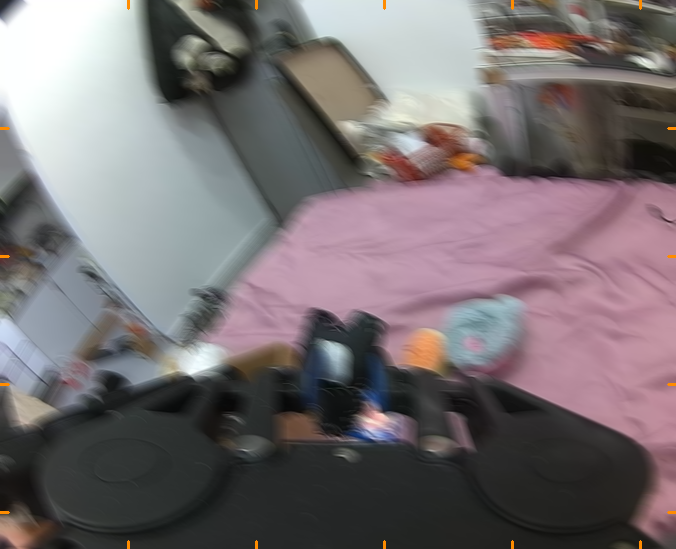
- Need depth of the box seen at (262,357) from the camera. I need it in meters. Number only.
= 0.367
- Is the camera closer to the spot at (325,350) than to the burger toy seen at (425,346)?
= Yes.
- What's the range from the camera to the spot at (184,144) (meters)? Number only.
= 1.325
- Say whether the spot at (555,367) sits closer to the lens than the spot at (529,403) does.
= No.
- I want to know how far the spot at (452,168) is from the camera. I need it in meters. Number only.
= 0.675
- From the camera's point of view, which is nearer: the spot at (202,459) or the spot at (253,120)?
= spot at (202,459)
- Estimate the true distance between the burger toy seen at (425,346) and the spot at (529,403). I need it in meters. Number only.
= 0.268
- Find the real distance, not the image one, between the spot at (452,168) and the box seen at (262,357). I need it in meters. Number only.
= 0.584
